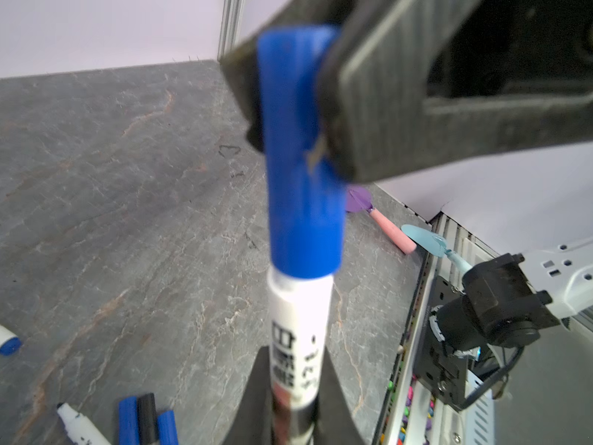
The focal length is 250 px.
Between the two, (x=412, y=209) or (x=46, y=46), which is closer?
(x=46, y=46)

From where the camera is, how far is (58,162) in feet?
1.054

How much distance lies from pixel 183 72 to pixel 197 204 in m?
0.389

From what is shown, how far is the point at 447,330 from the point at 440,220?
318 mm

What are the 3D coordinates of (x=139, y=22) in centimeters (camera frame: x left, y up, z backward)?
(32.2, 38.3, -49.5)

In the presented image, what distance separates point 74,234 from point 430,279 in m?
0.536

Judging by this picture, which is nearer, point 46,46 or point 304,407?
point 304,407

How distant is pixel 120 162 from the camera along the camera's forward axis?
1.181ft

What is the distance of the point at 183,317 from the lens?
0.893 feet

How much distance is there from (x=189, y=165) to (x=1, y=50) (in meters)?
0.317

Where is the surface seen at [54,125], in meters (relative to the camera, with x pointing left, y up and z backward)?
(0.359, 0.135, -0.354)

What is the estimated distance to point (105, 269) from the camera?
270mm

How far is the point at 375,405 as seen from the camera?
0.973 ft

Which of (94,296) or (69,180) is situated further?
(69,180)

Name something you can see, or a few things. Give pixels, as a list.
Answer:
- blue pen cap (301, 161)
- white-barrelled pen (299, 327)

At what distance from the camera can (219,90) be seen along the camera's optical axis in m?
0.588

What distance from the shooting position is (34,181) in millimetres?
296

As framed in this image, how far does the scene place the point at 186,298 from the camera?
28.5 cm
